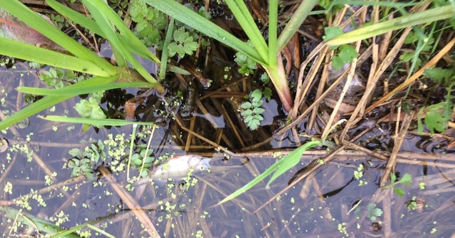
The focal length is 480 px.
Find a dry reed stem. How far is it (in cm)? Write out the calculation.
Location: (374, 82)
Edge pixels: (341, 139), (409, 27)
Span in pixels = sqrt((409 - 341)^2 + (139 - 27)^2) = 131 px
Real span: about 16.3 cm
Depth = focal length * real span / span in pixels = 480 * 16.3 / 131 = 59.7 cm
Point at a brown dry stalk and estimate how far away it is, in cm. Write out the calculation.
Location: (397, 146)
Edge pixels: (382, 186), (408, 114)
Span in pixels = sqrt((408 - 382)^2 + (186 - 114)^2) = 77 px
Real span: about 10.1 cm
Depth = focal length * real span / span in pixels = 480 * 10.1 / 77 = 63.0 cm
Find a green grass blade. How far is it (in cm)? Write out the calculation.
Location: (83, 89)
Edge pixels: (17, 90), (155, 84)
Span in pixels = sqrt((155 - 17)^2 + (90 - 84)^2) = 138 px
Real span: about 15.0 cm
Depth = focal length * real span / span in pixels = 480 * 15.0 / 138 = 52.2 cm
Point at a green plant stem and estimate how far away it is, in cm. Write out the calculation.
Location: (166, 49)
Edge pixels: (161, 80), (172, 17)
Span in pixels = sqrt((172 - 161)^2 + (80 - 17)^2) = 64 px
Real span: about 8.4 cm
Depth = focal length * real span / span in pixels = 480 * 8.4 / 64 = 63.0 cm
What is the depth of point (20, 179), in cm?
73.9
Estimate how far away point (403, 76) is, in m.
0.617
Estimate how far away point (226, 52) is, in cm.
69.0
